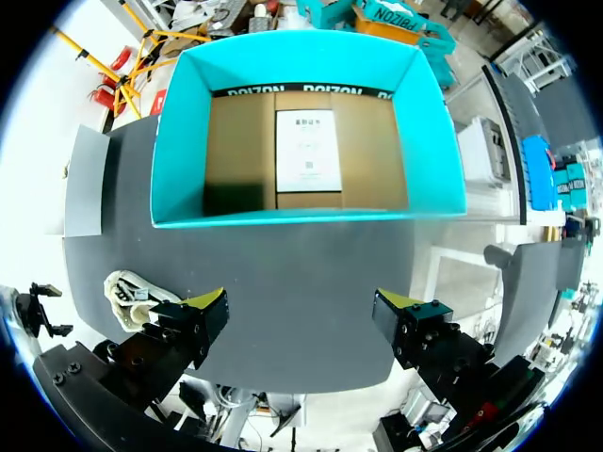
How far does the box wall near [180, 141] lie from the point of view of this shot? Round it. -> 25 cm
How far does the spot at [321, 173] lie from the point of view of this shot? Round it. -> 34 cm
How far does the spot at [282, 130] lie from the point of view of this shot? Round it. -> 34 cm
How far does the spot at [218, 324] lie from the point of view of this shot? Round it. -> 9 cm
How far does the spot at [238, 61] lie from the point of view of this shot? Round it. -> 25 cm
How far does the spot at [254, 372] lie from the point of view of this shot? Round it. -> 35 cm
